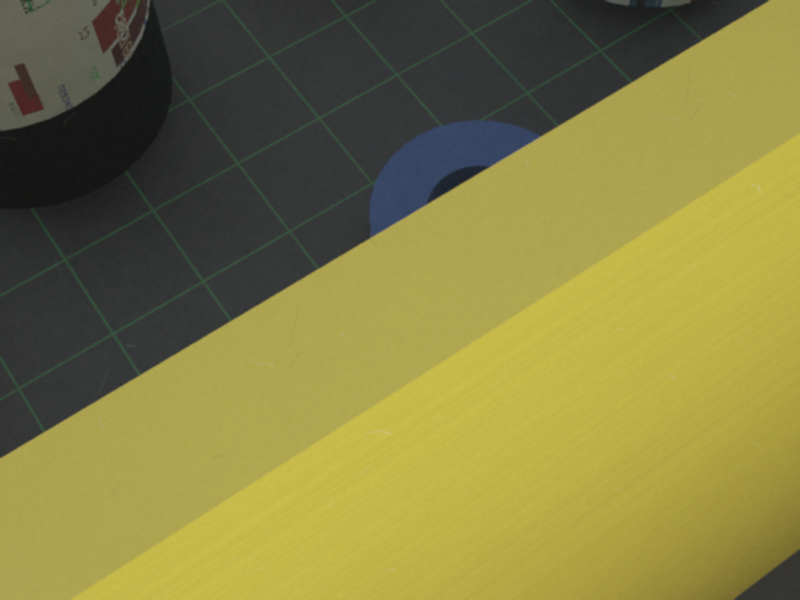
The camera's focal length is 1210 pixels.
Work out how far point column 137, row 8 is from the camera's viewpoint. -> 34.5 centimeters.
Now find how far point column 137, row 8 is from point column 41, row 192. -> 6.4 centimeters.
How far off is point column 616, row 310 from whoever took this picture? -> 17.8 centimeters.
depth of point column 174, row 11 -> 40.8 centimeters.
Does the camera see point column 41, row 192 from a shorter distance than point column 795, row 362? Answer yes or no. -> No.
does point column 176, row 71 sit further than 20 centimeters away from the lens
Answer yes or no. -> Yes.
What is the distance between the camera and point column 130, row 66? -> 35.1 centimeters.
